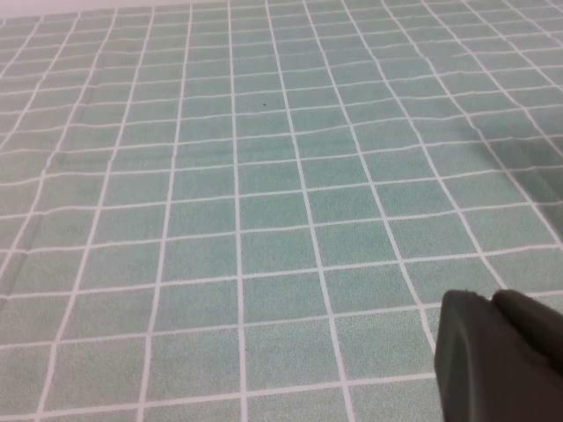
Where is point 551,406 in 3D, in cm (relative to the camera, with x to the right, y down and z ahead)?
(3.3, 2.3, 6.5)

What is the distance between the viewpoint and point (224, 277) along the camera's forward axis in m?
0.32

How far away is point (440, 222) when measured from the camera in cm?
34.1

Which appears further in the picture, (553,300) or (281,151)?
(281,151)

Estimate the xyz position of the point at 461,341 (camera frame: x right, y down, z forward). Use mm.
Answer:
(30, 20, 87)

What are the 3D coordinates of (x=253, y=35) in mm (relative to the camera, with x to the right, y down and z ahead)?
(-28, -210, 612)

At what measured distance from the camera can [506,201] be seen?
13.88 inches

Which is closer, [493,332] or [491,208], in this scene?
[493,332]

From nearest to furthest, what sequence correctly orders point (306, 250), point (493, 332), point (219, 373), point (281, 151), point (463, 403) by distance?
1. point (463, 403)
2. point (493, 332)
3. point (219, 373)
4. point (306, 250)
5. point (281, 151)

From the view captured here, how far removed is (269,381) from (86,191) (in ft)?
0.72

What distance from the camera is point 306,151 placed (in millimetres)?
417

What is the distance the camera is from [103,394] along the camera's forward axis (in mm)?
262

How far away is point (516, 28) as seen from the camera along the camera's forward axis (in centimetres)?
57.1

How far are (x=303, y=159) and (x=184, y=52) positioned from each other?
25.7 centimetres

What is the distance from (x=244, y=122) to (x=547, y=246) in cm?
25.7

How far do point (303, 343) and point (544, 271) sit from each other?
14.4 centimetres

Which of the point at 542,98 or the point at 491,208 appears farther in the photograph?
the point at 542,98

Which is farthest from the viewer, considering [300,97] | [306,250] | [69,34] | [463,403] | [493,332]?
[69,34]

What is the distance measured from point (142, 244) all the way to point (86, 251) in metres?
0.04

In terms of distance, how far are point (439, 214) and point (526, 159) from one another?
3.67 inches

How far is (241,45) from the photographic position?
0.59 m

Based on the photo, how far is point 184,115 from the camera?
1.567 ft

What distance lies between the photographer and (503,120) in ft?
1.42
